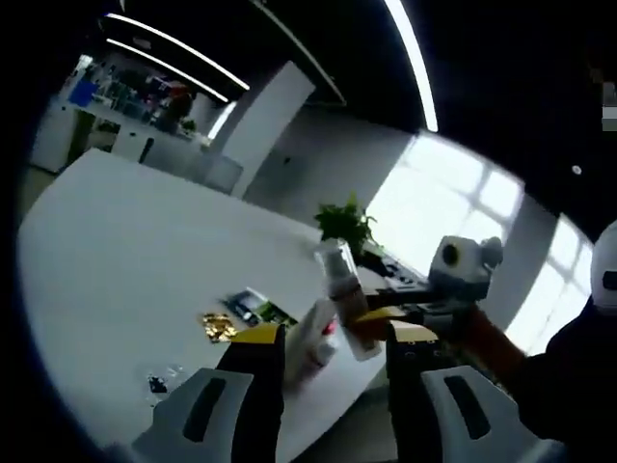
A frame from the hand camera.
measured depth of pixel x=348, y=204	117.3 cm
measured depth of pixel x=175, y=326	23.2 cm
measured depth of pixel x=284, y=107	243.5 cm
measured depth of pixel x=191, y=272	37.0 cm
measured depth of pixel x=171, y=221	47.0 cm
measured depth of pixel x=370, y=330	15.1 cm
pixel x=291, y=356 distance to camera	23.1 cm
